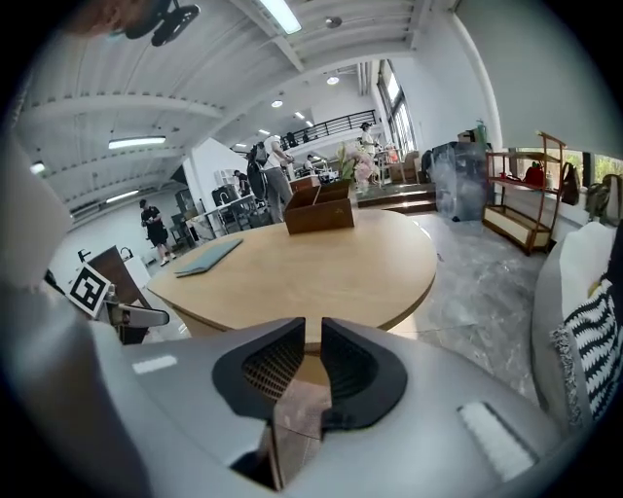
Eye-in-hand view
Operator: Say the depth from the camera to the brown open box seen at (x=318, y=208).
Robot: 35.7 cm
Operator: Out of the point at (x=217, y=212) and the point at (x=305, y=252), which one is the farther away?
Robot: the point at (x=217, y=212)
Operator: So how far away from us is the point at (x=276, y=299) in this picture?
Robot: 17.4 cm
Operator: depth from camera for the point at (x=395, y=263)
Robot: 17.8 cm
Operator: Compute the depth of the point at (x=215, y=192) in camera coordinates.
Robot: 324.2 cm
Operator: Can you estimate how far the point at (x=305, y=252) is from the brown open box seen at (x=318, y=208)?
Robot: 13.3 cm
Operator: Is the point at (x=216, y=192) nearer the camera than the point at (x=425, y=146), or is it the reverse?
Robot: the point at (x=425, y=146)
